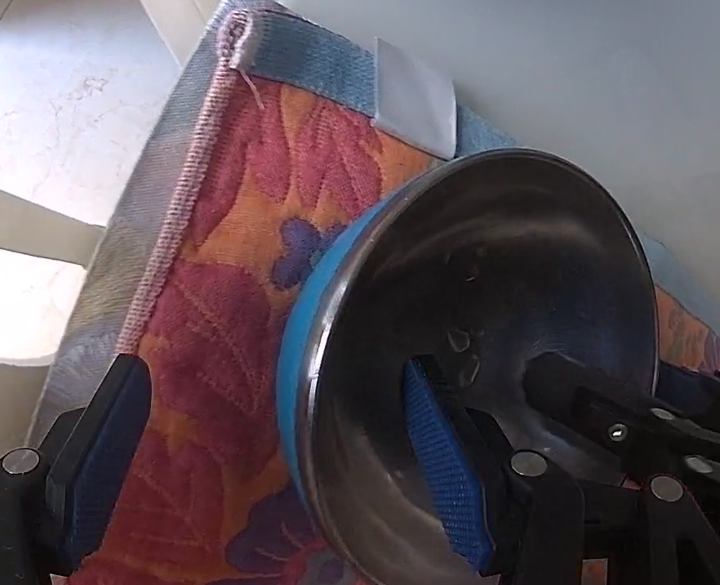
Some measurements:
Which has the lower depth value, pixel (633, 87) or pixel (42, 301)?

Pixel (633, 87)

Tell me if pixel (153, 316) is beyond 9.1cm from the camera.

Yes

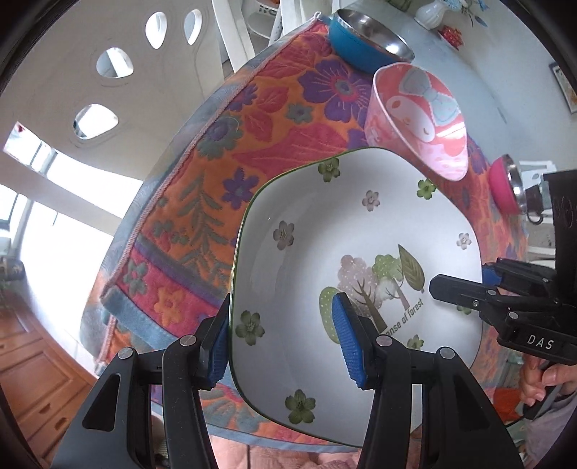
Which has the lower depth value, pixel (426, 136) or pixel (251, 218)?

Pixel (251, 218)

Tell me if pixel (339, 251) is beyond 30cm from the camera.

No

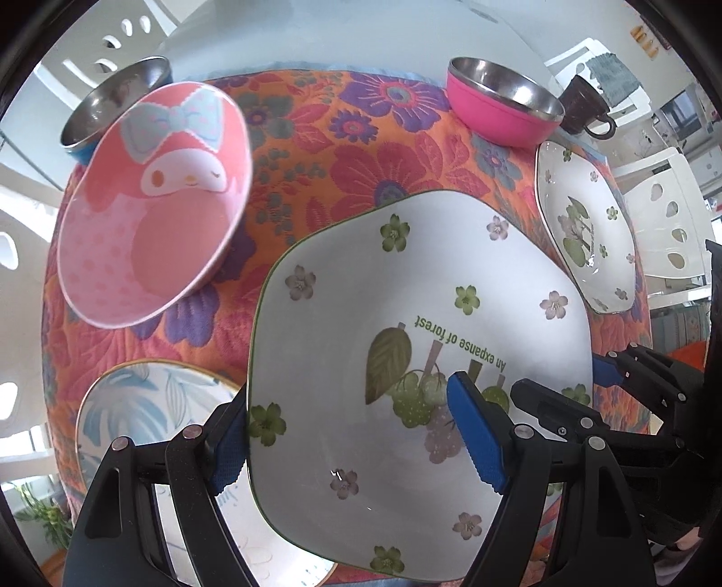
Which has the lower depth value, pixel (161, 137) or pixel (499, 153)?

Pixel (161, 137)

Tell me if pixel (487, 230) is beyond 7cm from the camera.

Yes

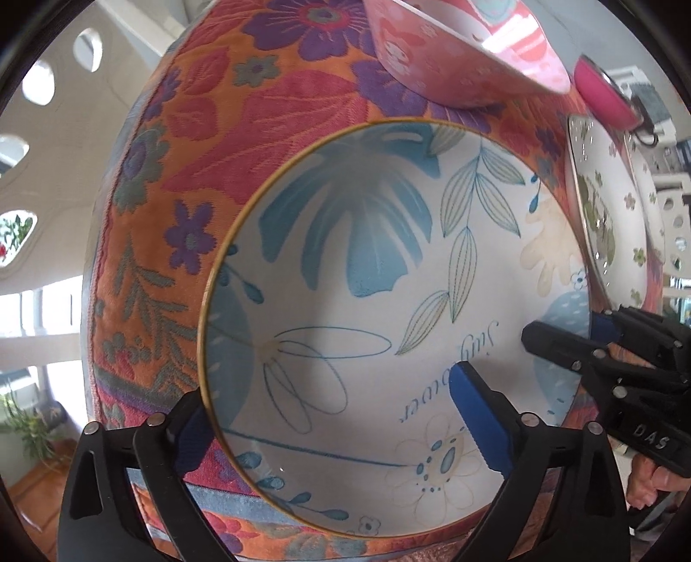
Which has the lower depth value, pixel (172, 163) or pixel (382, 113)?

Pixel (172, 163)

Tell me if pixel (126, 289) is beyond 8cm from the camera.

Yes

